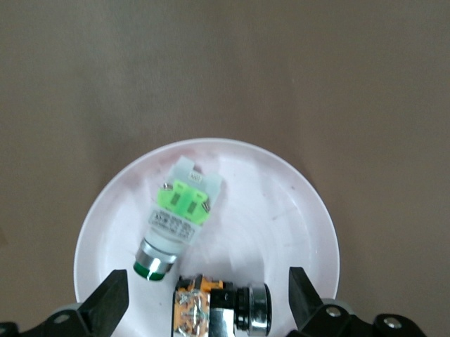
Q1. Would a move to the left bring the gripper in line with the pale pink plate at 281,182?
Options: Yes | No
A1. No

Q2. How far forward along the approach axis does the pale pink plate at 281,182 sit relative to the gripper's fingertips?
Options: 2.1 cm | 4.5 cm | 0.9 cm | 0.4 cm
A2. 4.5 cm

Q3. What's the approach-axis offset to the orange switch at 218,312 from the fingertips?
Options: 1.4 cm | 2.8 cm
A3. 1.4 cm

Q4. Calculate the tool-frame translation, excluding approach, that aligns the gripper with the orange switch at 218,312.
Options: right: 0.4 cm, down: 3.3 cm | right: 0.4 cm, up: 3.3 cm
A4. right: 0.4 cm, down: 3.3 cm

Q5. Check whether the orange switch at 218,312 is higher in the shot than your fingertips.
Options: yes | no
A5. no

